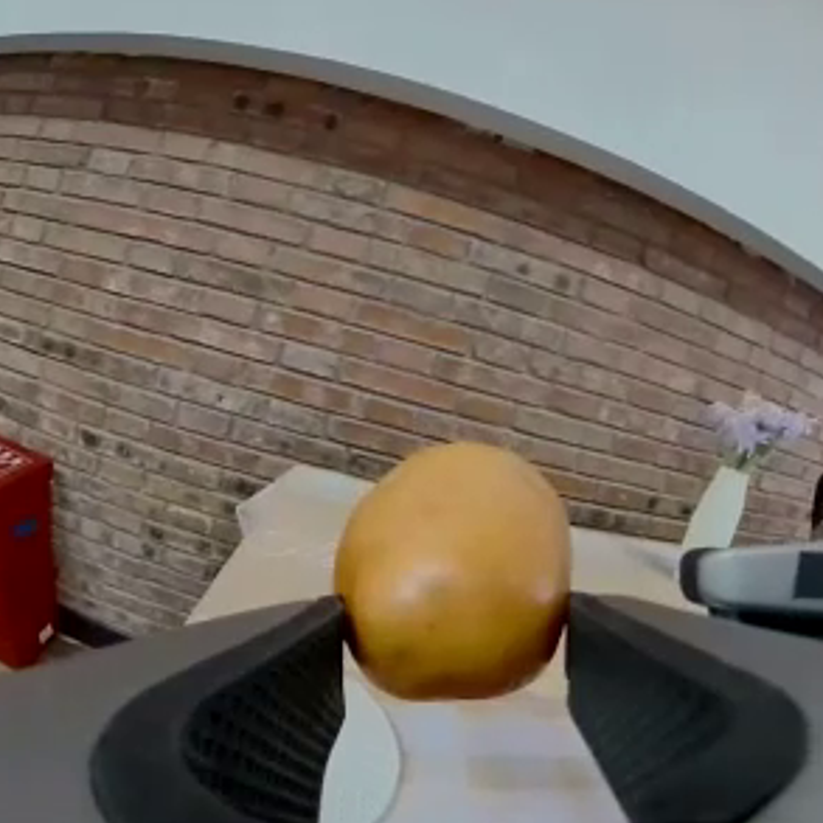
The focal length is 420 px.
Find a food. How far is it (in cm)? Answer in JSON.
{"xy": [453, 557], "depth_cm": 7.5}
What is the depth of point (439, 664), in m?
0.069
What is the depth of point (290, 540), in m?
0.475
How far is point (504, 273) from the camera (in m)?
0.832
